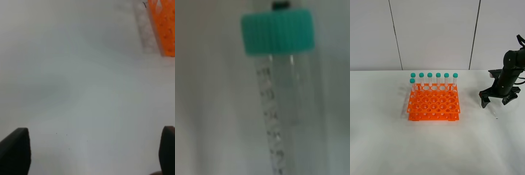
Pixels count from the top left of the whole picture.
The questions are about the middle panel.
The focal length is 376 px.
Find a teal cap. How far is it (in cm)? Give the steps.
Pixel: (279, 32)
Edge pixels: (242, 33), (313, 30)
Size in the image = √((313 - 242)² + (33 - 30)²) = 71 px
Real size ≈ 2.3 cm
Distance from the camera = focal length × real size / size in the image = 376 × 2.3 / 71 = 12.2 cm
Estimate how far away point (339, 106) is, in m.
0.134
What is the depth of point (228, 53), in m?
0.128
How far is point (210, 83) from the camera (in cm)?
13.2
